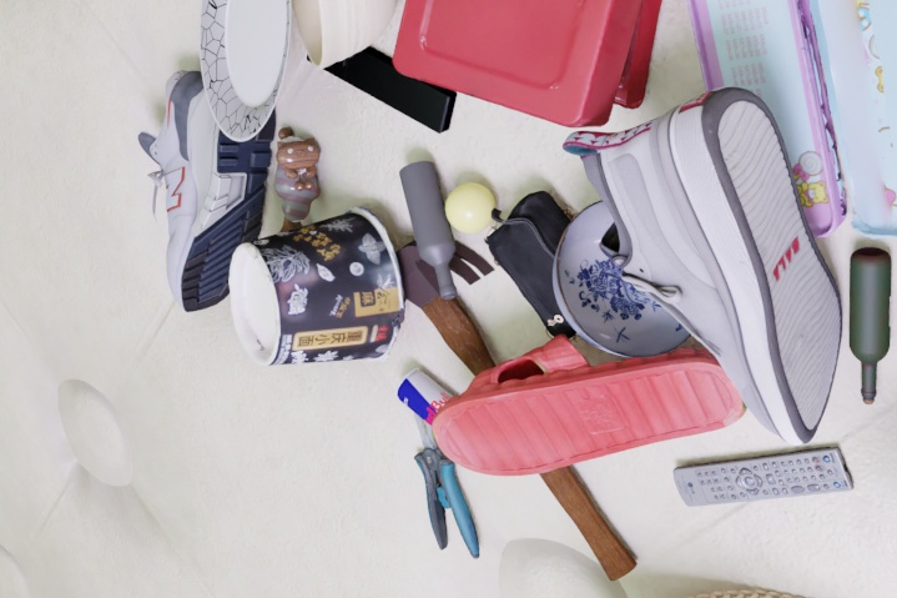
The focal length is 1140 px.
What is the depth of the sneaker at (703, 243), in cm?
73.1
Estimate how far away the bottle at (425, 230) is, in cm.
91.4
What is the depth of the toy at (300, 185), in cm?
102.5
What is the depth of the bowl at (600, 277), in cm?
80.3
